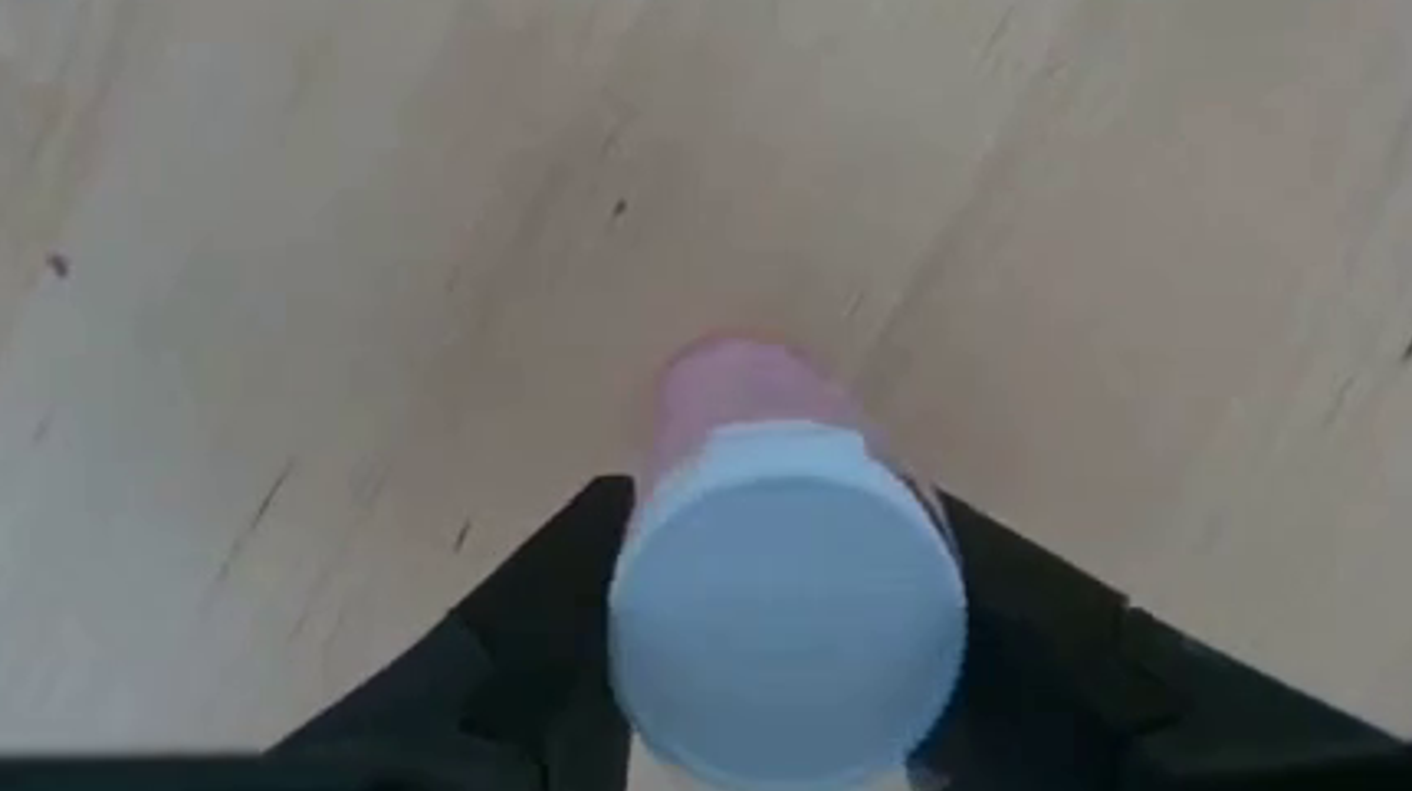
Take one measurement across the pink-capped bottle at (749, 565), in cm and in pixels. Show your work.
True size ≈ 2.5 cm
Edges: (627, 535), (965, 619)
Apparent size = √((965 − 627)² + (619 − 535)²) = 348 px
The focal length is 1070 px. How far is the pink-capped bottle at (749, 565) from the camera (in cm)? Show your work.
Depth = focal length × true size / apparent size = 1070 × 2.5 / 348 = 7.7 cm
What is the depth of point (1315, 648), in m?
0.151
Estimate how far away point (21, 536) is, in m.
0.133
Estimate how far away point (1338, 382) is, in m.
0.145
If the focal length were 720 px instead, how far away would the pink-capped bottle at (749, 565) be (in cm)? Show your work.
Depth = focal length × true size / apparent size = 720 × 2.5 / 348 = 5.2 cm
